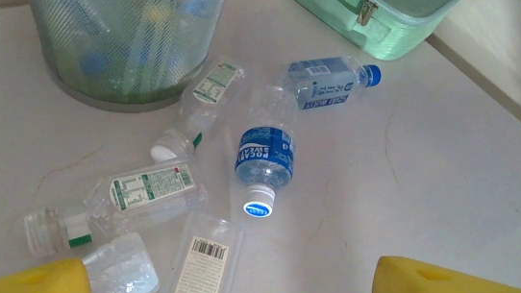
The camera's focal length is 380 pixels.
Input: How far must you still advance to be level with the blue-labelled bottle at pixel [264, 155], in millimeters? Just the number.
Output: 277
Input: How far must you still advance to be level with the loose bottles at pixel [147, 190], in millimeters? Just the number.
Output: 218
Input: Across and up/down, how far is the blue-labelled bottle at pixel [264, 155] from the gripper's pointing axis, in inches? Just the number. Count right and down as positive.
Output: [1.5, 4.5]
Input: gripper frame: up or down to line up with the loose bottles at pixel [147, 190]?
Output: down
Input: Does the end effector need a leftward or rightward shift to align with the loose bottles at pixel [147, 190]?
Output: left
